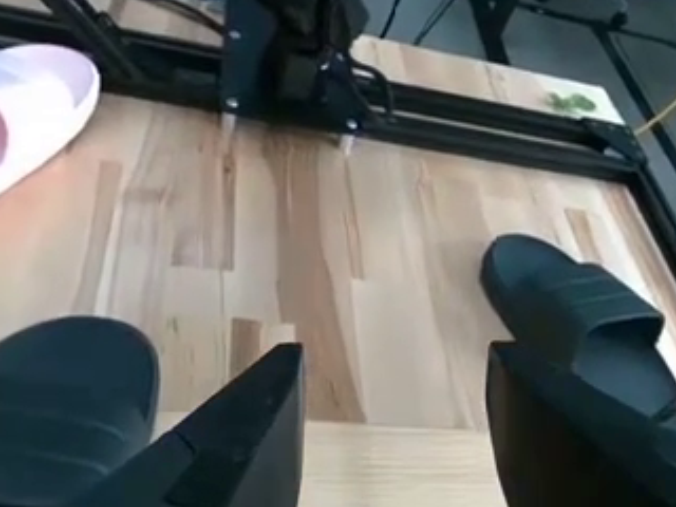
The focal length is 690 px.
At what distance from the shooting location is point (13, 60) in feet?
1.61

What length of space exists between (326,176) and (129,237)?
0.588 feet

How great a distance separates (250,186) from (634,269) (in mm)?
351

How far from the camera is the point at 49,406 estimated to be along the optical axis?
0.29 metres

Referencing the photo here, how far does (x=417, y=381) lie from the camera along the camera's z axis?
0.47 meters

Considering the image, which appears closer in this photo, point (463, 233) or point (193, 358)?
point (193, 358)

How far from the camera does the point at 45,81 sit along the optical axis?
0.49 metres

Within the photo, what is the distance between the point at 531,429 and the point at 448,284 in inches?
18.04

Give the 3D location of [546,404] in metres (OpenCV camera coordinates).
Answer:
(0.025, 0.018, 0.083)

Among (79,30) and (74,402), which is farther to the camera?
(79,30)

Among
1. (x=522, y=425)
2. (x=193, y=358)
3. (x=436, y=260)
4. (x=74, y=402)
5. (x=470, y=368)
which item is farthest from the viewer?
(x=436, y=260)

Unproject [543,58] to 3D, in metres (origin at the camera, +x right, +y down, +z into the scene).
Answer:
(0.859, -0.814, 2.845)

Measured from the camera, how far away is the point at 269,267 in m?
0.50

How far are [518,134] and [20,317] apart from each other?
506mm

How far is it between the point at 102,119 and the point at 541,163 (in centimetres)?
41.4

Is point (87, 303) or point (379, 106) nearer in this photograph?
point (87, 303)

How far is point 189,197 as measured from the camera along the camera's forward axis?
52.4cm

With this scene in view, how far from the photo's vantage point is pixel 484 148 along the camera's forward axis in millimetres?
665

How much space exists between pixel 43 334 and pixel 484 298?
334mm

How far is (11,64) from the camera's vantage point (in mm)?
486

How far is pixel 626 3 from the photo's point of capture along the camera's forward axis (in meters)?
3.39

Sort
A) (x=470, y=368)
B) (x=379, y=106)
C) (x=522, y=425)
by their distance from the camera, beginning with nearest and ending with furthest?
(x=522, y=425)
(x=470, y=368)
(x=379, y=106)

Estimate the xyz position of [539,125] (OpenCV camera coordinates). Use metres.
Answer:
(0.211, -0.133, 0.715)
